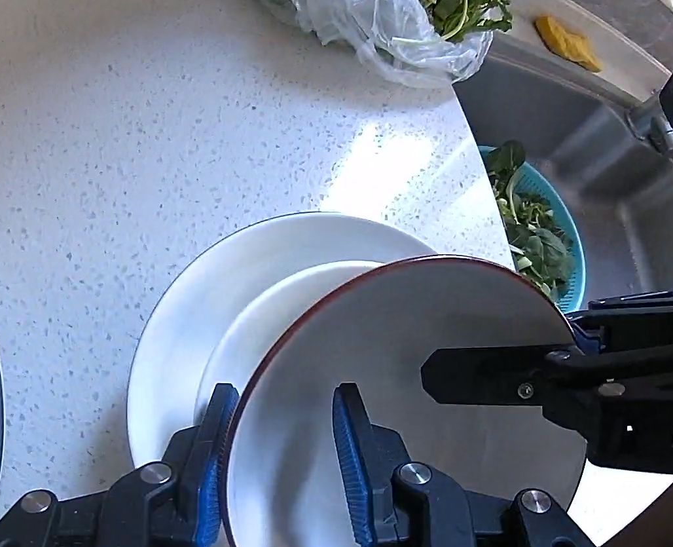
**Work out how much farther pixel <69, 310> lies from the camera than pixel <445, 306> does. (in millimetres) Just the number.**
51

**Note to self: check how much farther pixel <241, 88> is from the camera than the point at <103, 124>. (in millimetres) Just the number.**
43

**Does pixel <403, 98> appear closer to the camera than pixel <201, 198> in this picture? (yes/no)**
no

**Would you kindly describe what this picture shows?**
Black gripper fingers are positioned around a stack of pale dishes on a speckled counter, beside a sink with a basket of leafy greens and a plastic bag of more greens.

**Estimate the distance from the camera to pixel <204, 62>. (in millimetres) Just the number.**
267

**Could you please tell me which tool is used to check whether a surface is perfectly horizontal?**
A spirit level

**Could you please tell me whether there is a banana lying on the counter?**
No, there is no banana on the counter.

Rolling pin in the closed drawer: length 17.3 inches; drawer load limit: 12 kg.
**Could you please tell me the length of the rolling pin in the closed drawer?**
17.3 inches

